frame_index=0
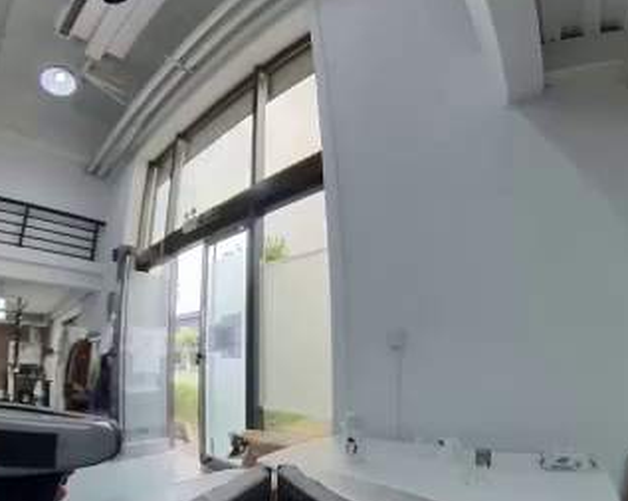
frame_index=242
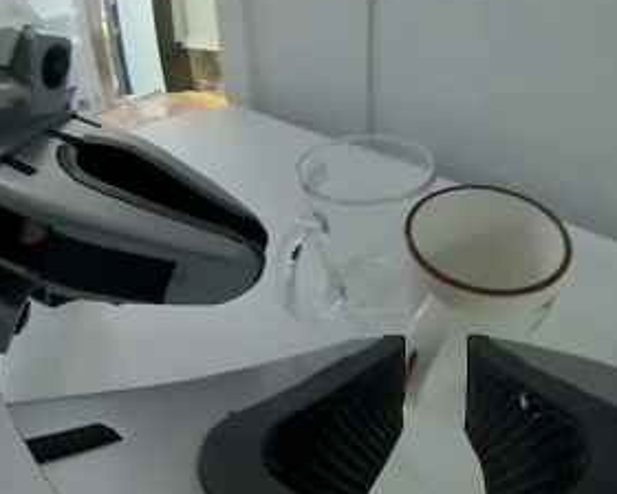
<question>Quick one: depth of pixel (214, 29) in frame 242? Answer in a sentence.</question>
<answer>Measured from the camera, pixel (214, 29) in frame 242 is 3.9 feet away.</answer>
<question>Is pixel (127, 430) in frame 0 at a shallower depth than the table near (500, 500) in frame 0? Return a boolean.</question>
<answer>False</answer>
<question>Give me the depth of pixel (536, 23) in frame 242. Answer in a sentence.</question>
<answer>The z-distance from the camera to pixel (536, 23) in frame 242 is 0.8 feet.</answer>
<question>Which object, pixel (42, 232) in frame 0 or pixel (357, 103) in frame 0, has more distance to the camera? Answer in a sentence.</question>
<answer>As for pixel (42, 232) in frame 0 and pixel (357, 103) in frame 0, the farther away is pixel (42, 232) in frame 0.</answer>
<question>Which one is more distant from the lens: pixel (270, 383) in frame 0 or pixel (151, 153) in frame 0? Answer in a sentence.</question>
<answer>Between pixel (151, 153) in frame 0 and pixel (270, 383) in frame 0, the one that lies farther from the camera is pixel (151, 153) in frame 0.</answer>
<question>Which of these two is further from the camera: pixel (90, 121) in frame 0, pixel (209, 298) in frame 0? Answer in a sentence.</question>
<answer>Of pixel (90, 121) in frame 0 and pixel (209, 298) in frame 0, the one farther from the camera is pixel (90, 121) in frame 0.</answer>
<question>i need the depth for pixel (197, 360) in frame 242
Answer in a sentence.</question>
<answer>The camera sees pixel (197, 360) in frame 242 at a depth of 0.7 feet.</answer>
